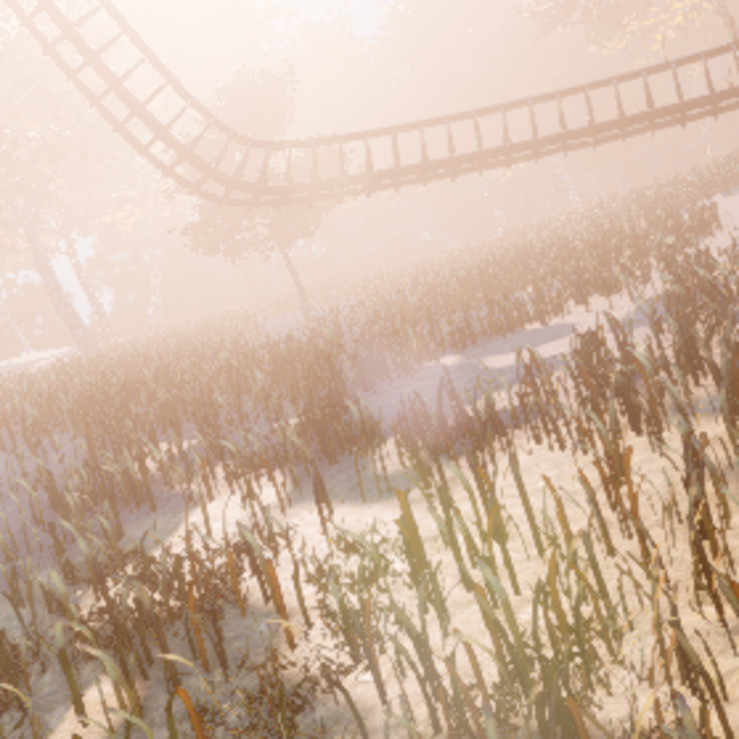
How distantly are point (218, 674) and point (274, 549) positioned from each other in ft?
7.53

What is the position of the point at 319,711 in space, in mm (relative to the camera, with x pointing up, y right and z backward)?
(-3088, -474, -8314)

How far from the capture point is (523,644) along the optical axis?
7.85 m

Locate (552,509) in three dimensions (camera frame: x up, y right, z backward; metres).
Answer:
(-1.66, 2.27, -10.89)

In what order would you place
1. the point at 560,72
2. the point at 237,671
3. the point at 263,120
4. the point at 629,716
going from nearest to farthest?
the point at 629,716 < the point at 237,671 < the point at 263,120 < the point at 560,72

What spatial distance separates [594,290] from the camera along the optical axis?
2514 centimetres

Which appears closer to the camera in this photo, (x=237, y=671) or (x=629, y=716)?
(x=629, y=716)

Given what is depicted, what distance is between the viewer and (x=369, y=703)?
26.9 ft

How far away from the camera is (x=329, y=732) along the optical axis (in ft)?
24.2

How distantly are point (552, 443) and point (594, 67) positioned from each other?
203 feet

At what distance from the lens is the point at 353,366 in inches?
787

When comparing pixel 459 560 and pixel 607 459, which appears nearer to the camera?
pixel 459 560

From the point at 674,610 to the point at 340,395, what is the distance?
12051 millimetres

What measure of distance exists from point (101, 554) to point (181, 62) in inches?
1955

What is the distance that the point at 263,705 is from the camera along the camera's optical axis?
8236 mm

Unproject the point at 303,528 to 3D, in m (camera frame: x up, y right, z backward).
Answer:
(-2.20, -0.97, -12.61)

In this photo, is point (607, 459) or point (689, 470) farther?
point (607, 459)

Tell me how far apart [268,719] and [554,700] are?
3.53 meters

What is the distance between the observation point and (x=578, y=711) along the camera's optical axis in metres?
6.02

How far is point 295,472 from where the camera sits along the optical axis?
13913 mm

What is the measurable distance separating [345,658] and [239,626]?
1.82 metres

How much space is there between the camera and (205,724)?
26.4 feet

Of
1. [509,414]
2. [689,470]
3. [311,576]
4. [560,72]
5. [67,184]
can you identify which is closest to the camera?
[689,470]
